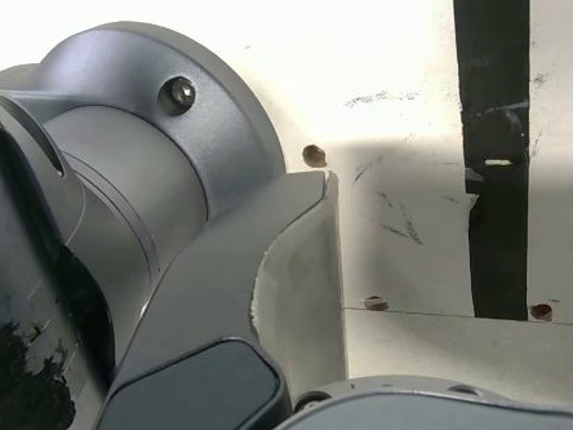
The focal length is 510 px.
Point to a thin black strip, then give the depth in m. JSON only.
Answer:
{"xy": [491, 109], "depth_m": 0.151}

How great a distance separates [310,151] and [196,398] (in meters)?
0.127

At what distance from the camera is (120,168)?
0.513 feet

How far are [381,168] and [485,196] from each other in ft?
0.122

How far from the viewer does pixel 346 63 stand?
161 millimetres

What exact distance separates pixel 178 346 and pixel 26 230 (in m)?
0.064

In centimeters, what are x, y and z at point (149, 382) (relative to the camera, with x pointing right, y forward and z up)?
(-1.9, 7.1, -2.3)

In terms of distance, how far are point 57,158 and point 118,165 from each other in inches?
0.93

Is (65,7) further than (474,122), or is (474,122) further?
(65,7)

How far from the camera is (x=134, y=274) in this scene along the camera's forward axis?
14.9cm

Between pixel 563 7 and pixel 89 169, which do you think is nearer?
pixel 563 7

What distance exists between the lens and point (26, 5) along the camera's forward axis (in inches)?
7.65

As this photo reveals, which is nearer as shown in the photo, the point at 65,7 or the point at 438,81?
the point at 438,81

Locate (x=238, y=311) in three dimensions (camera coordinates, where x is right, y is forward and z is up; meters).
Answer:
(-0.007, 0.079, -0.015)

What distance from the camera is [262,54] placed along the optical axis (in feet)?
0.558

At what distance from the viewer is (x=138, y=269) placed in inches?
5.93

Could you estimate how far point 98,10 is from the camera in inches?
7.27

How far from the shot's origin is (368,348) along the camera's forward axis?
228 mm
